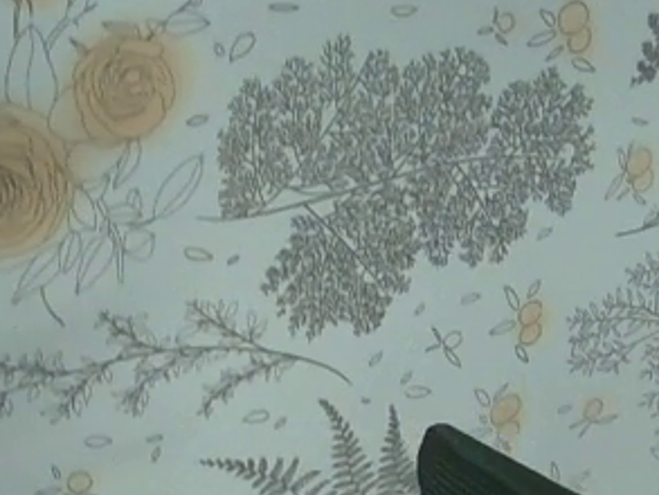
**Guess how far point column 576, row 421 is from the lens.
(A) 20 centimeters
(B) 62 centimeters
(C) 35 centimeters
(D) 11 centimeters**
C

**Point column 446, row 478 — depth?
(A) 14 centimeters
(B) 29 centimeters**
A

**So how much further back is point column 320, row 487 than point column 120, row 46, then?
(A) 8 centimeters
(B) 4 centimeters**
A

**How long would a straight line from point column 576, row 421 to point column 120, row 46 be?
(A) 22 centimeters
(B) 10 centimeters**
A

**Would you say point column 450, row 266 lies more than 70 centimeters from where the camera is?
(A) No
(B) Yes**
A

**How far does the camera sit from point column 540, row 241?
(A) 31 centimeters
(B) 22 centimeters**
A

**Determine whether point column 583, row 7 is positioned at a distance of less than 12 centimeters from the camera.
(A) No
(B) Yes**
A

**Estimate the real-world distance between point column 446, row 478 and point column 450, row 266.
(A) 10 centimeters
(B) 16 centimeters**
B

